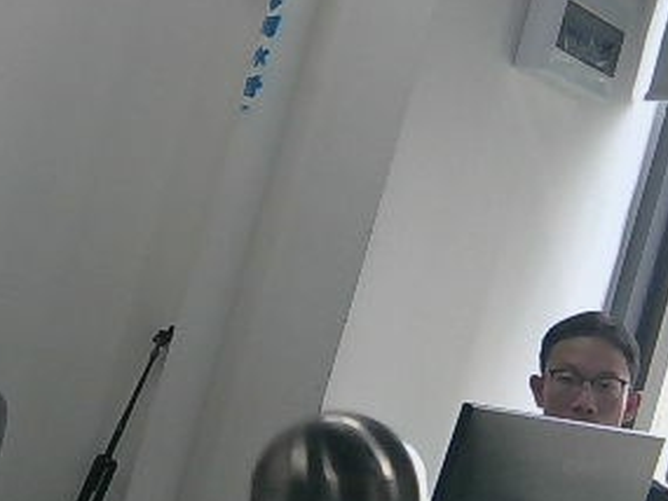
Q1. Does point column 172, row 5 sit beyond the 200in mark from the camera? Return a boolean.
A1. false

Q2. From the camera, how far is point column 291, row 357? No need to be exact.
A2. 2.55m

